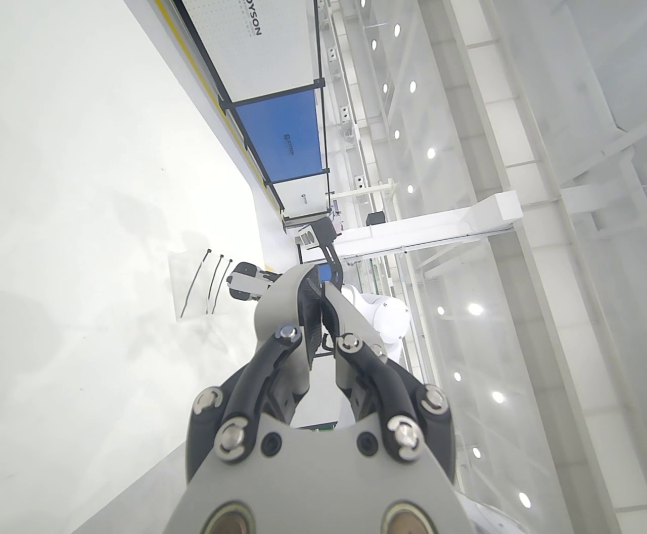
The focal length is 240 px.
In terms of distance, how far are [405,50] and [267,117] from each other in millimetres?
3325

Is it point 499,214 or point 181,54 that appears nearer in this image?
point 181,54

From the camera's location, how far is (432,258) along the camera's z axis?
13.951 ft

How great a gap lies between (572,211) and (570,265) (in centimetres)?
57.2

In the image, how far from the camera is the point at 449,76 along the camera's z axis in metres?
3.26

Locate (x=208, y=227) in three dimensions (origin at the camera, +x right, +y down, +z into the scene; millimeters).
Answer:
(-214, -106, 445)

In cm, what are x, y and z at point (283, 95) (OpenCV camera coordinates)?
(-33.0, -177.0, 215.8)

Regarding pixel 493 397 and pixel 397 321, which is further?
pixel 493 397

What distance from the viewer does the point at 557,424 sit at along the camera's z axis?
258.3 cm

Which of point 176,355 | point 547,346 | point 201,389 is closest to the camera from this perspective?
point 176,355

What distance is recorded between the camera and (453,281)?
13.061 feet

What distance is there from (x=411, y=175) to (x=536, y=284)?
115.96 inches

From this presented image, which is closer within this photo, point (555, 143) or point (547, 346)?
point (555, 143)

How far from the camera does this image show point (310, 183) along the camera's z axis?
3447mm

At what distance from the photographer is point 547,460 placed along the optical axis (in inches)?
105.95

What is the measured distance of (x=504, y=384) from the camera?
127.10 inches

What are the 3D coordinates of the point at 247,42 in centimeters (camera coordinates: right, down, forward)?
(-53.9, -183.1, 170.3)

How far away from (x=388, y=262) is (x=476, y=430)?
3.50 meters

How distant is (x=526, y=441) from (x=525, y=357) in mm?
1201

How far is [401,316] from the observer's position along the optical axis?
1.176 feet

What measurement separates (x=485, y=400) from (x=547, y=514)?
1.52 metres

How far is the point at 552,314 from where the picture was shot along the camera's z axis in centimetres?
236.2

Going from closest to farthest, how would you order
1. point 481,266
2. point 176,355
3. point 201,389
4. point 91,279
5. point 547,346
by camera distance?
point 91,279, point 176,355, point 201,389, point 547,346, point 481,266
